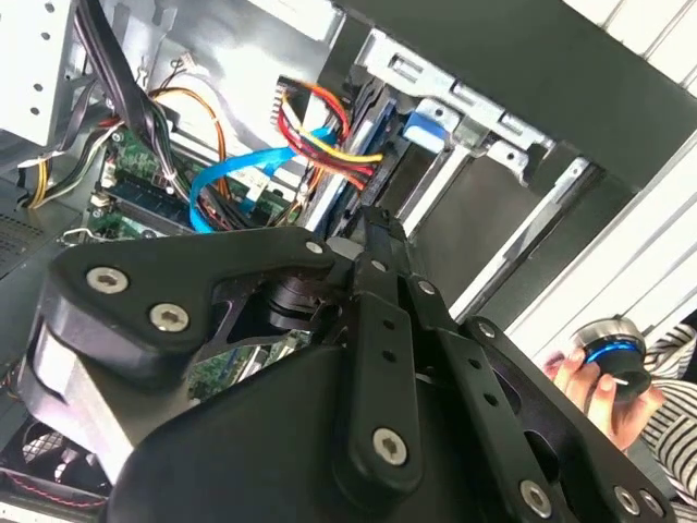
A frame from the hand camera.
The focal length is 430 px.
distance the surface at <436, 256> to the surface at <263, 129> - 16.3 centimeters
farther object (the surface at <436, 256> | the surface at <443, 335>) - The surface at <436, 256>
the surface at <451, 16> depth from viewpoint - 13.9 centimeters
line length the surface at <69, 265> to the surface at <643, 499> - 11.0 centimeters
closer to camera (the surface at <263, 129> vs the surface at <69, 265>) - The surface at <69, 265>
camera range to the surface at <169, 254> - 8.3 centimeters
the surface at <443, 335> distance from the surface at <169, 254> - 6.2 centimeters
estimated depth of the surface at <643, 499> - 8.1 centimeters
